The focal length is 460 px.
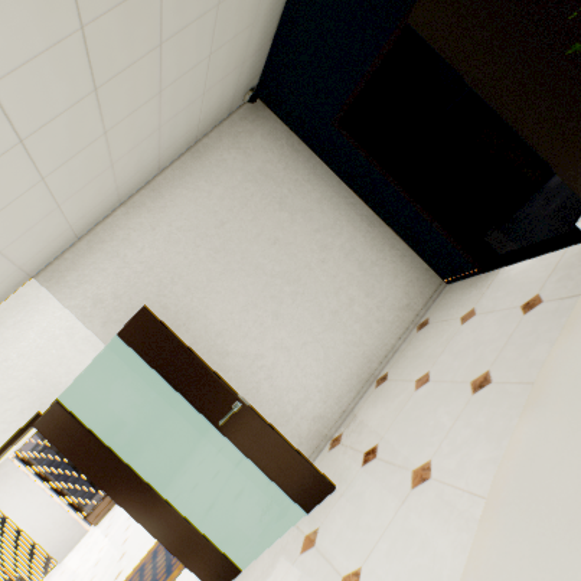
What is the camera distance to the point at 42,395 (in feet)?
12.9

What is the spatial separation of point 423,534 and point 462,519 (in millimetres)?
262

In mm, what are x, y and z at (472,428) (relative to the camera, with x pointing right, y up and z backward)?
(1121, -845, -2893)

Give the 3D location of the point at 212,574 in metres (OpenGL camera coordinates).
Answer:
(-0.64, -2.33, -3.95)

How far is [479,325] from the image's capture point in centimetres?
384

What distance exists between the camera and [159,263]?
14.3 feet

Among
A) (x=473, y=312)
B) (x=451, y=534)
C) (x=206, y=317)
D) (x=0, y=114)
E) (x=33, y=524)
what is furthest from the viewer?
(x=33, y=524)

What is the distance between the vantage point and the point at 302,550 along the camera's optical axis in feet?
11.3

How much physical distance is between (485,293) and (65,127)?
11.8ft

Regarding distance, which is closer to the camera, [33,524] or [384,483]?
[384,483]

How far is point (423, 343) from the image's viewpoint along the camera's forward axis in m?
4.47

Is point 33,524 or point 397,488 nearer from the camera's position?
point 397,488

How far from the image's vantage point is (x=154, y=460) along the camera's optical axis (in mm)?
4086

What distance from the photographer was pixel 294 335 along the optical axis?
4.61 metres

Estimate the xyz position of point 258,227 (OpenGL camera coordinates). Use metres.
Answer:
(-0.32, 0.66, -4.70)

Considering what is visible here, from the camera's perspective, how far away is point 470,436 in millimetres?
2852

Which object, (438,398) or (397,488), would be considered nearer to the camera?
(397,488)

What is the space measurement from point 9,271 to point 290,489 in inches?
109

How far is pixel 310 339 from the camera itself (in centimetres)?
465

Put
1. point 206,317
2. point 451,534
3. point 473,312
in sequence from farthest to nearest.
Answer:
point 206,317
point 473,312
point 451,534

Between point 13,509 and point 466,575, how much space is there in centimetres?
1528

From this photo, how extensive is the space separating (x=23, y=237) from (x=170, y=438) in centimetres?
207

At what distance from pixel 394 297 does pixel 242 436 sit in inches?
88.6
